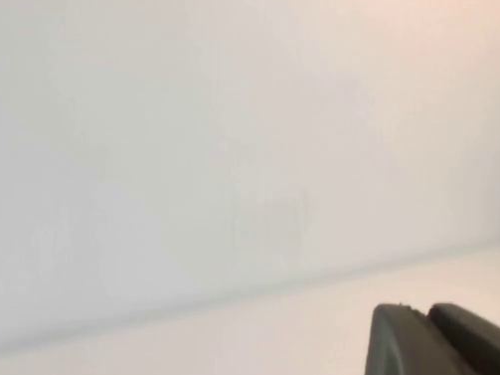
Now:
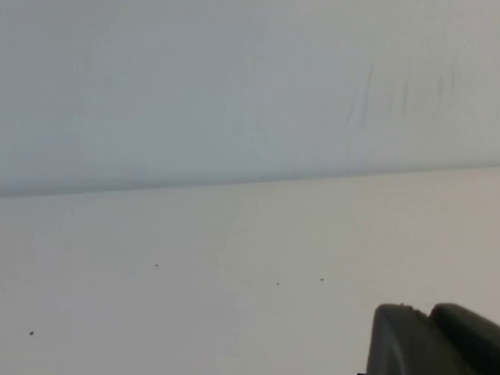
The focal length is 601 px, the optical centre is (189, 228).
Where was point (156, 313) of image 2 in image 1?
out of view
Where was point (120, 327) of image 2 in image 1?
out of view
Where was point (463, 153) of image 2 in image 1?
[316, 268]
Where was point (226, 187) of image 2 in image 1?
[103, 329]
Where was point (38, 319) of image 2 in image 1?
out of view
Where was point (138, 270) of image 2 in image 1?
out of view
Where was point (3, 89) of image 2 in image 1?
out of view
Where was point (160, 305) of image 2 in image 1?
out of view
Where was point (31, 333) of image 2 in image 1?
out of view
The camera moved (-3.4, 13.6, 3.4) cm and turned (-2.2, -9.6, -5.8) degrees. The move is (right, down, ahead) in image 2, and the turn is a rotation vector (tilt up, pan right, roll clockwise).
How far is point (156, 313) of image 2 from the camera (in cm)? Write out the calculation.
In image 1: out of view, so can't triangulate
Depth ≈ 45.4 cm
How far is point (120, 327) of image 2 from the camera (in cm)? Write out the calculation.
In image 1: out of view, so can't triangulate
Depth ≈ 43.6 cm
